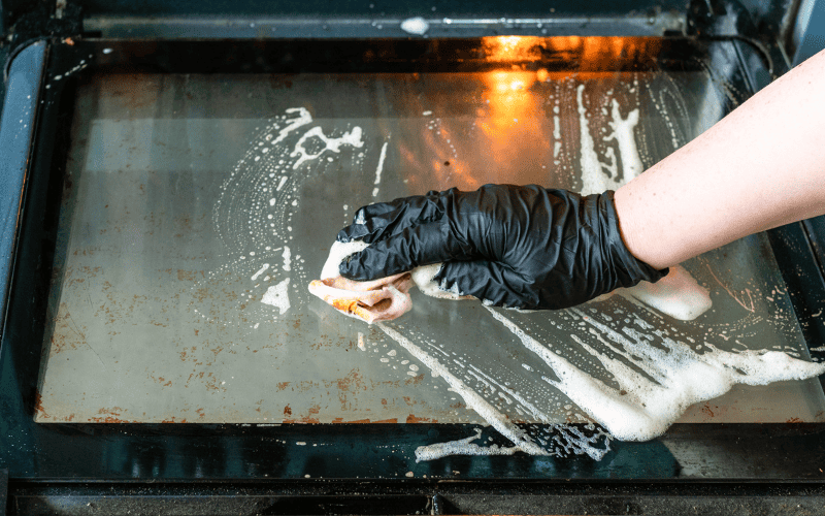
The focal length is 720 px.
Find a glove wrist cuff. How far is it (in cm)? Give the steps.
Pixel: (621, 251)
Edge pixels: (599, 195), (640, 281)
Apparent size = √((640 − 599)² + (281 − 195)²) = 95 px
Actual size ≈ 5.6 cm
Depth = focal length × actual size / apparent size = 720 × 5.6 / 95 = 42.4 cm
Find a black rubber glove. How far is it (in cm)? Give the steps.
Pixel: (499, 244)
Edge pixels: (338, 234), (666, 271)
Apparent size = √((666 − 338)² + (271 − 234)²) = 330 px
Actual size ≈ 19.8 cm
Depth = focal length × actual size / apparent size = 720 × 19.8 / 330 = 43.2 cm
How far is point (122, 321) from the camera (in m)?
0.437
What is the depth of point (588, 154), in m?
0.503
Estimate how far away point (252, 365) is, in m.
0.426
